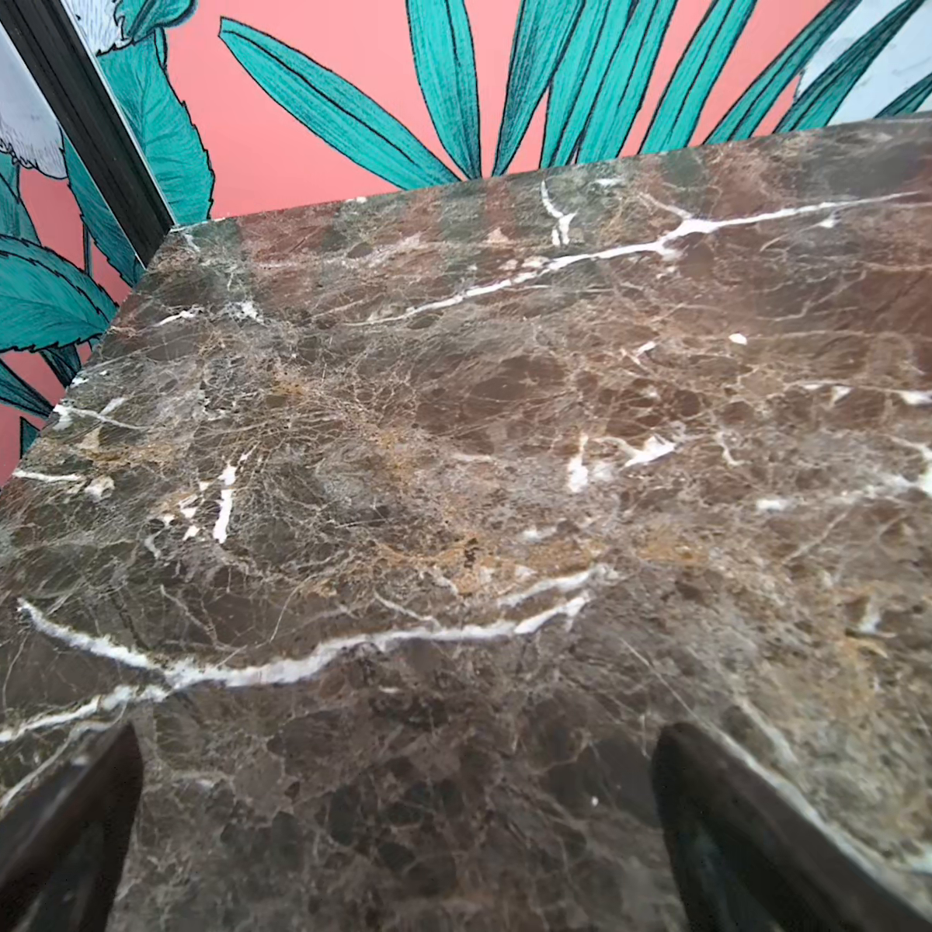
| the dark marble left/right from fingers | Right 0.044 m |
